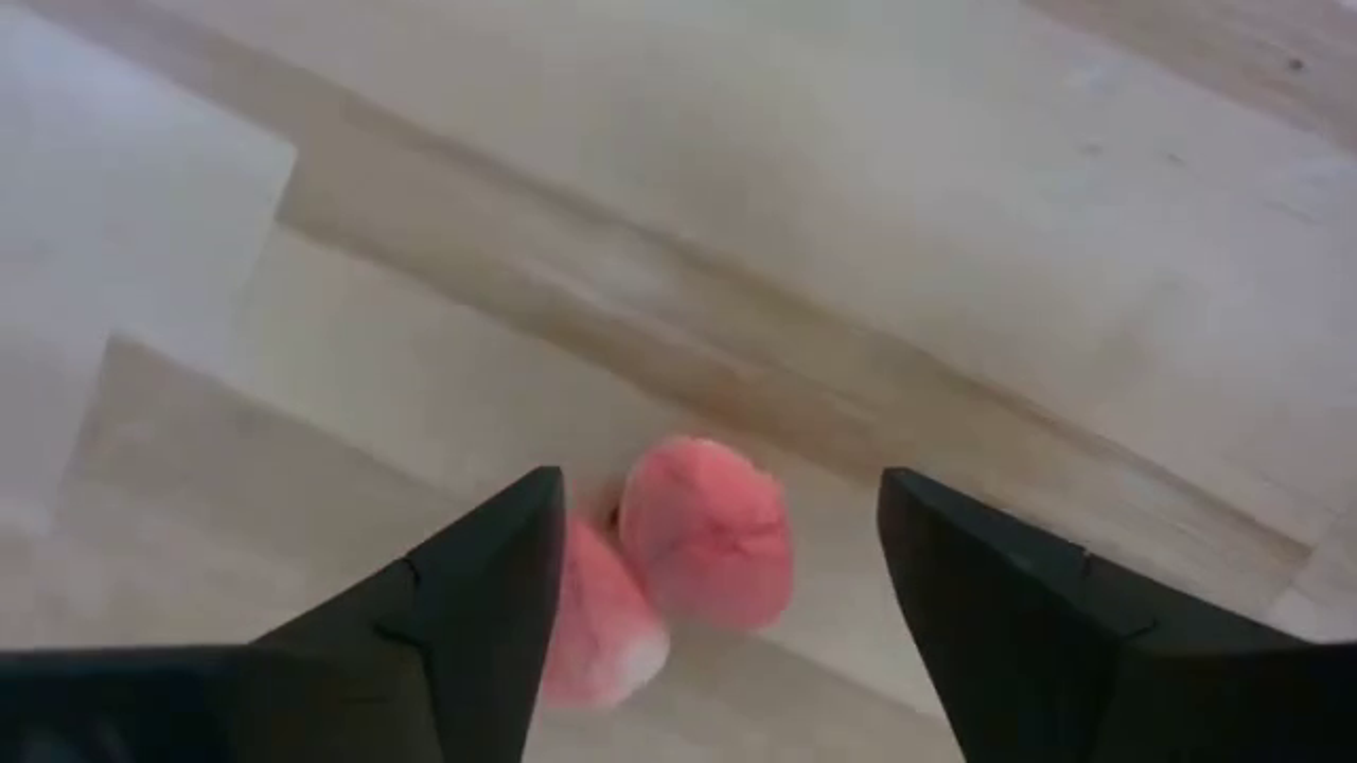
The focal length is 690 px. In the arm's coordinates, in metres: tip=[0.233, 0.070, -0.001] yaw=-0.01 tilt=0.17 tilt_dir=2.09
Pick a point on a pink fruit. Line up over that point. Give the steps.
Pink fruit: at (690, 554)
Where the gripper would land: (741, 494)
Error right in the picture ≈ -0.008 m
Error up in the picture ≈ -0.009 m
Picture right, in the arm's axes = (cos(yaw), sin(yaw)) = (cos(-0.01), sin(-0.01)) = (1.000, -0.010)
Picture up, in the arm's axes = (-sin(yaw), cos(yaw)) = (0.010, 1.000)
Move = error right × picture right + error up × picture up = -0.008 × (1.000, -0.010) + (-0.009) × (0.010, 1.000) = (-0.008, -0.009) m
Goal = tip + move = (0.233, 0.070) + (-0.008, -0.009) = (0.225, 0.061) m
Length of the move = √((-0.008)² + (-0.009)²) = 0.012 m
Already lined up (within 0.02 m)? 0.012 < 0.02, so yes
